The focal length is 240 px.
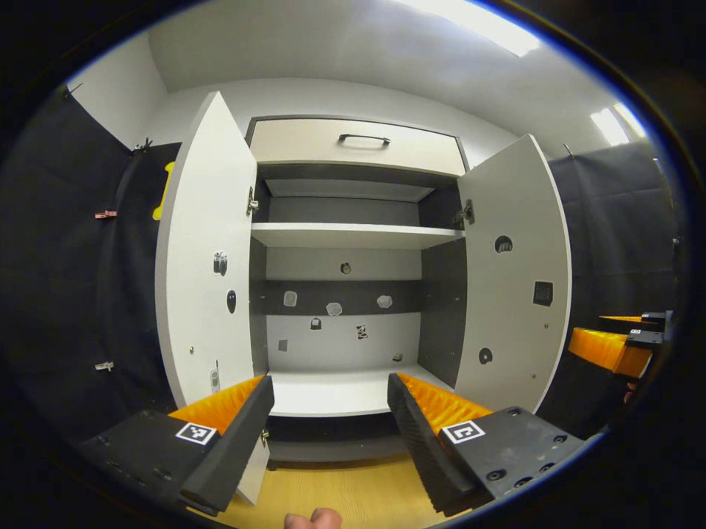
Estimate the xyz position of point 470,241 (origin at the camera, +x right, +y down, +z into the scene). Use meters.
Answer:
(0.203, -0.045, 0.369)

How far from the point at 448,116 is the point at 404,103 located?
272mm

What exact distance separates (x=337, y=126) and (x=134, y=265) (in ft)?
2.612

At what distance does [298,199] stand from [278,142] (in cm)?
23.5

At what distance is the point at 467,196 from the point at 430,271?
0.242 m

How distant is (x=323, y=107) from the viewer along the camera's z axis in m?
0.923

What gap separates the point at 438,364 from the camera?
18.49 inches

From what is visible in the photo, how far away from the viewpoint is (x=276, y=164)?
35.2 cm

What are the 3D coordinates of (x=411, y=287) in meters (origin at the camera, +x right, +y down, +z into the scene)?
(0.157, 0.069, 0.613)

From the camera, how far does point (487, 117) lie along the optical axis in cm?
111.1

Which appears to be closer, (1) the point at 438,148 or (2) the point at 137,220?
(1) the point at 438,148

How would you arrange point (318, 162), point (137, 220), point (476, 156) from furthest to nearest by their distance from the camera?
point (476, 156), point (137, 220), point (318, 162)

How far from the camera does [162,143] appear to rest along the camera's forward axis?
642mm

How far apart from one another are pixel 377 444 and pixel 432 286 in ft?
1.400

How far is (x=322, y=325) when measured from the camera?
0.572 m

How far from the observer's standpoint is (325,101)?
3.066 feet

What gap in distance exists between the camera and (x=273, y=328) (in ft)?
1.816

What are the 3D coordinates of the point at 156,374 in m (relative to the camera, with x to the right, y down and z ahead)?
(-0.685, 0.448, 0.524)

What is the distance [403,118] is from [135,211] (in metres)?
1.307

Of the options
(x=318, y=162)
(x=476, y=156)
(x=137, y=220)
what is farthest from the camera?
(x=476, y=156)

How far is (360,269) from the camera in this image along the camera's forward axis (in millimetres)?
600

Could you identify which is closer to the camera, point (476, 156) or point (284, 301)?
point (284, 301)

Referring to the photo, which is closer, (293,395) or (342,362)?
(293,395)
